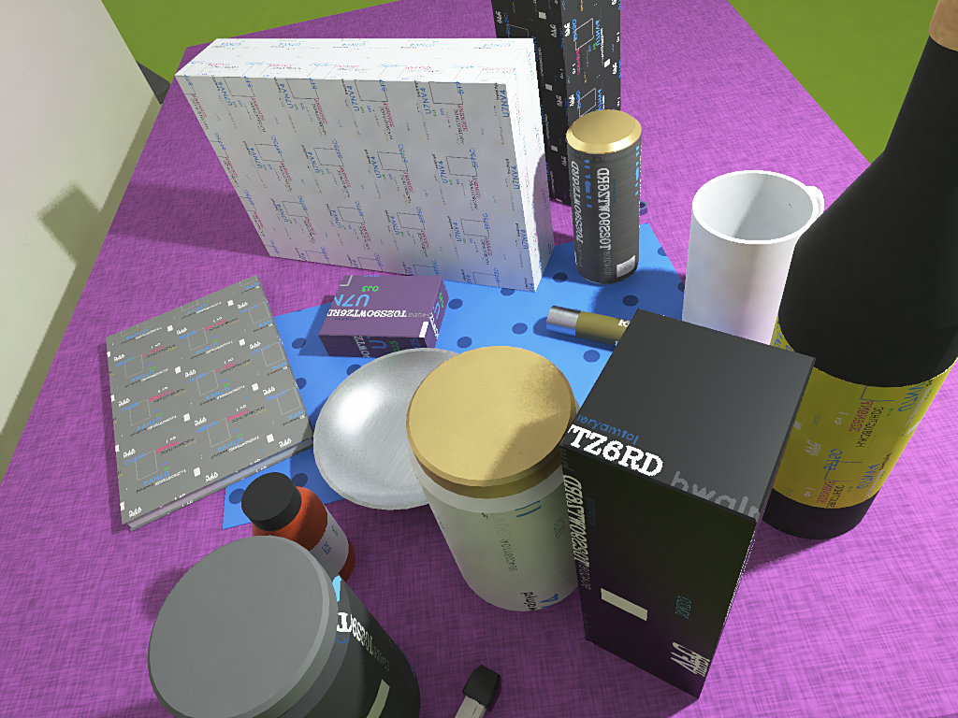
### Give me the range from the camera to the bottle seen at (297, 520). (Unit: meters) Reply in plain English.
About 0.376 meters.

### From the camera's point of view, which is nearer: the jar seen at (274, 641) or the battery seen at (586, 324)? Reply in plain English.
The jar, I think.

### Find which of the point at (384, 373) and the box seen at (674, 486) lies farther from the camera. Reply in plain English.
Looks like the point at (384, 373).

